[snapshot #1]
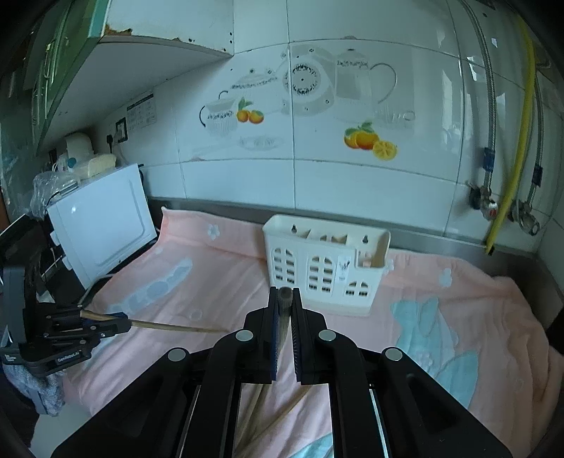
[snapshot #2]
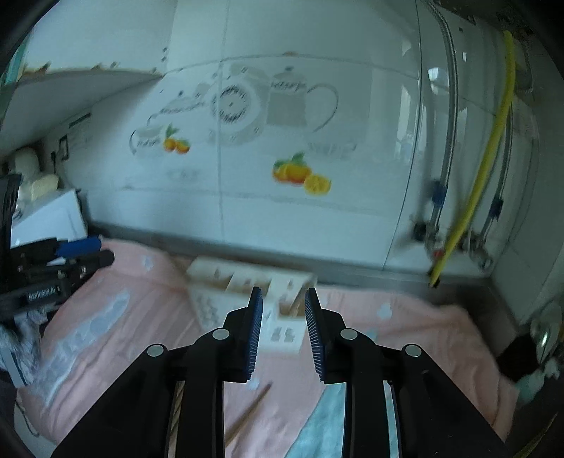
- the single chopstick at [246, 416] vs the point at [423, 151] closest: the single chopstick at [246, 416]
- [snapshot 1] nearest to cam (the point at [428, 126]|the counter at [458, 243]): the point at [428, 126]
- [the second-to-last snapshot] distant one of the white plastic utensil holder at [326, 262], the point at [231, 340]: the white plastic utensil holder at [326, 262]
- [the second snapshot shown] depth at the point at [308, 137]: 12.3 inches
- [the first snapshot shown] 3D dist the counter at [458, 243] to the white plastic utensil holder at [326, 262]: 11.4 inches
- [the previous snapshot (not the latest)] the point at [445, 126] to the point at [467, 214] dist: 7.1 inches
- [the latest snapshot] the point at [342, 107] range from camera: 10.9 inches
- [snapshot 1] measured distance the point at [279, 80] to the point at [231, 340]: 17.1 inches
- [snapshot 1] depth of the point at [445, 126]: 10.3 inches
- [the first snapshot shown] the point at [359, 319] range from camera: 13.5 inches
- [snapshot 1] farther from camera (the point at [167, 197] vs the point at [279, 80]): the point at [167, 197]
